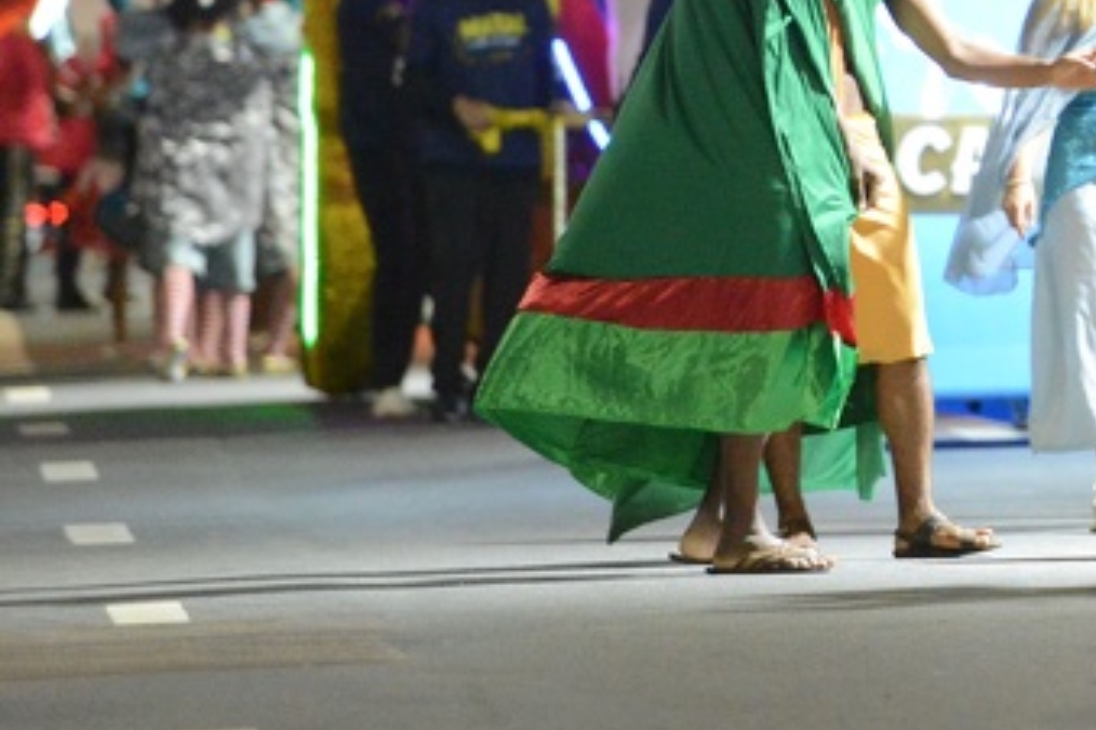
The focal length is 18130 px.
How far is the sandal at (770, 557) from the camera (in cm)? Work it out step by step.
Opposite edges: (709, 563), (833, 562)
Physical span ≈ 27.0 cm
Span in pixels = √((833 − 709)² + (563 − 562)²) = 124 px
Distance = focal length × physical span / span in pixels = 18130 × 27.0 / 124 = 3947.7 cm
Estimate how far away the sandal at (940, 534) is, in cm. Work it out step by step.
Opposite edges: (893, 544), (1000, 545)
Physical span ≈ 24.0 cm
Span in pixels = √((1000 − 893)² + (545 − 544)²) = 107 px
Distance = focal length × physical span / span in pixels = 18130 × 24.0 / 107 = 4066.5 cm
